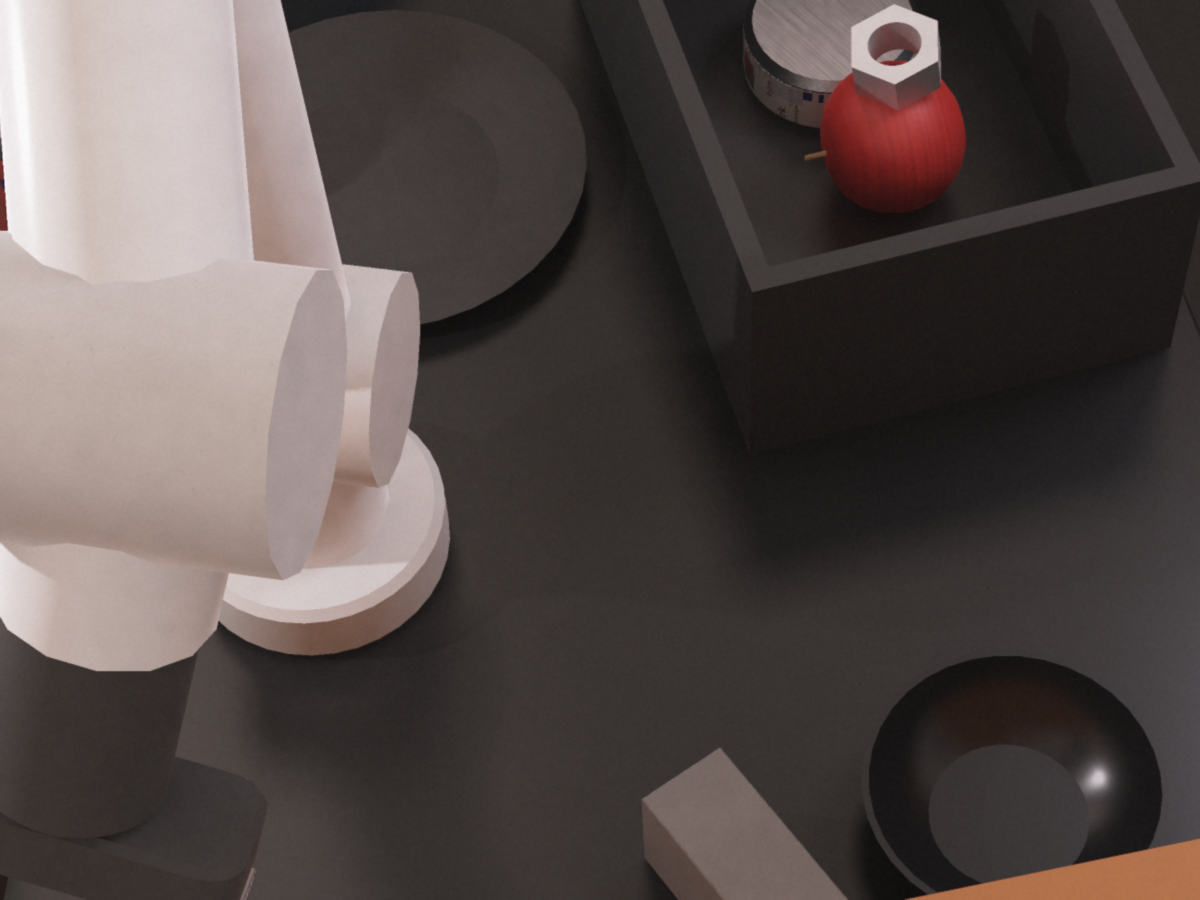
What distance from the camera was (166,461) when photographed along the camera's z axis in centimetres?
74.7

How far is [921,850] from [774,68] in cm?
39.9

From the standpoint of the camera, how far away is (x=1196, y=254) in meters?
2.15

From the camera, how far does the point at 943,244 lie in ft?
3.86

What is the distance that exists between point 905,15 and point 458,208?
23.0 centimetres

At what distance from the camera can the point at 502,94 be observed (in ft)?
4.51

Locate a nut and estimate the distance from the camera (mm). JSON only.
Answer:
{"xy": [891, 37], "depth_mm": 1288}

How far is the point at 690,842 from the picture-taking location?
43.40 inches

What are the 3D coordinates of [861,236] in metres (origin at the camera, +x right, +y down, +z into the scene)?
(0.122, -0.100, 1.329)

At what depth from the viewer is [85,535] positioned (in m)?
0.77

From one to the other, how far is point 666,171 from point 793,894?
36.6 centimetres

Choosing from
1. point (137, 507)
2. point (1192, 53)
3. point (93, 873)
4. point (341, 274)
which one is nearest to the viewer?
point (137, 507)

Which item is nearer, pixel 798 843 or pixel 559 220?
pixel 798 843

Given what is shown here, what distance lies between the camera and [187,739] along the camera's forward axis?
1196 millimetres

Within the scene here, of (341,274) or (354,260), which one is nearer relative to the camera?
(341,274)

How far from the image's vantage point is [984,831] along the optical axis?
115.5 cm

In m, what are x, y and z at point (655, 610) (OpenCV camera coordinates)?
(0.024, 0.069, 1.223)

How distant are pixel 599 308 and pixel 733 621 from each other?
178mm
